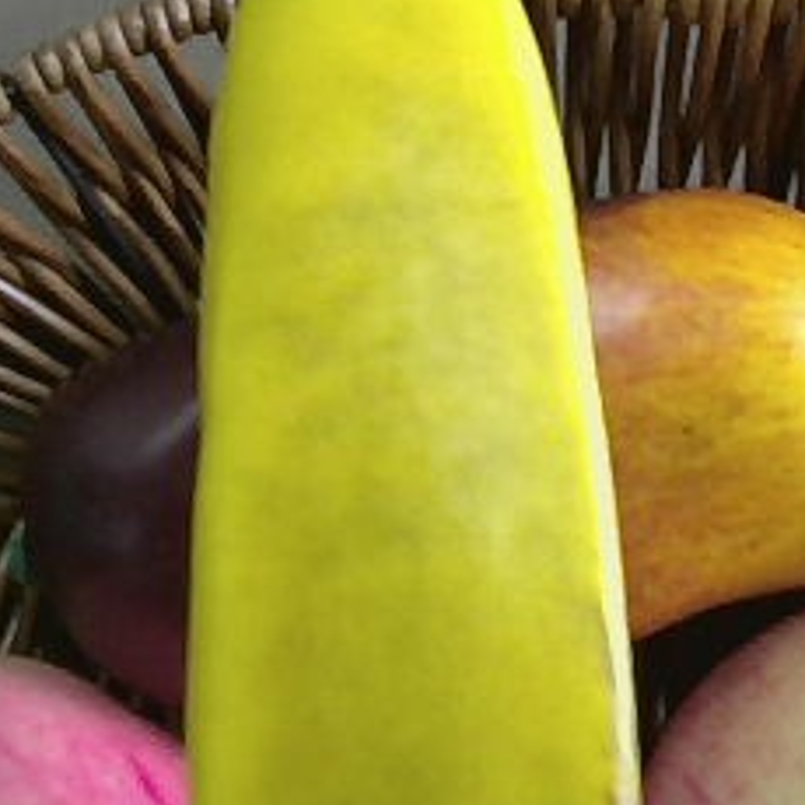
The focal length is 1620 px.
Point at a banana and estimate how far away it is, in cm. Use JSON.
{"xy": [414, 698], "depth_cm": 10.4}
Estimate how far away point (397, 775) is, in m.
0.103
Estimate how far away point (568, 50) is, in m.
0.216
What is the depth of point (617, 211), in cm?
20.4
